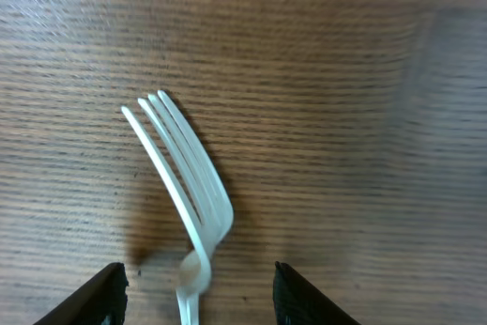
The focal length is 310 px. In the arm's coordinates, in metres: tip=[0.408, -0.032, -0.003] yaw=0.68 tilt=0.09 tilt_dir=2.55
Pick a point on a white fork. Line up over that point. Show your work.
White fork: at (207, 219)
Spot straight below the gripper: (198, 264)
Offset right in the picture ≈ 0.002 m
Offset up in the picture ≈ 0.017 m
Picture right, in the arm's axes = (cos(yaw), sin(yaw)) = (cos(0.68), sin(0.68)) = (0.778, 0.629)
Picture up, in the arm's axes = (-sin(yaw), cos(yaw)) = (-0.629, 0.778)
Move = offset right * picture right + offset up * picture up = 0.002 * (0.778, 0.629) + 0.017 * (-0.629, 0.778) = (-0.009, 0.014) m
New position = tip + move = (0.408, -0.032) + (-0.009, 0.014) = (0.399, -0.018) m
Distance to move = sqrt((-0.009)^2 + 0.014^2) = 0.017 m
Lined up before moving (within 0.02 m)? 0.017 < 0.02, so yes
